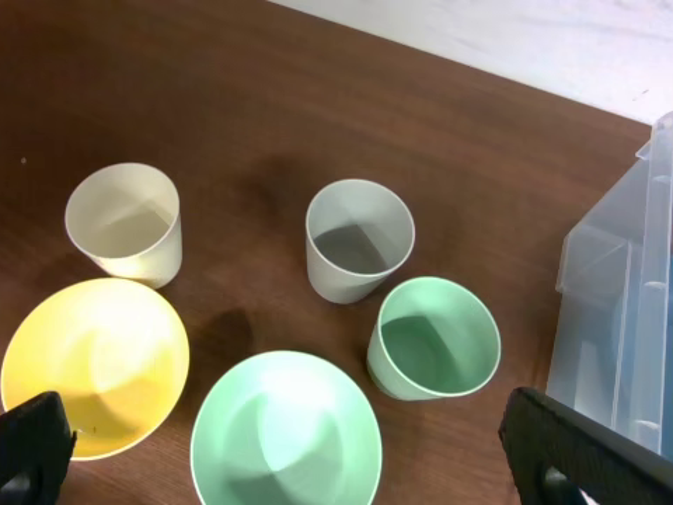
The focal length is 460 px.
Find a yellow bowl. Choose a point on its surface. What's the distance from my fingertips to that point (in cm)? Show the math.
Where the fingertips would meet: pixel (286, 415), depth ≈ 9.5 cm
Yellow bowl: pixel (98, 351), depth ≈ 34.8 cm
Ahead = object depth − fingertip depth = 34.8 − 9.5 = 25.3 cm
Right of the fingertips ≈ -14.6 cm
Down from the fingertips ≈ 4.1 cm
Distance = √(ahead² + right² + down²) = √(25.3² + (-14.6)² + 4.1²) = 29.5 cm
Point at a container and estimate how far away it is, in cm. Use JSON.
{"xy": [665, 216], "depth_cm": 25.7}
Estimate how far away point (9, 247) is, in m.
0.389
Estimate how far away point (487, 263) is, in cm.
40.8
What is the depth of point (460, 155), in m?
0.464
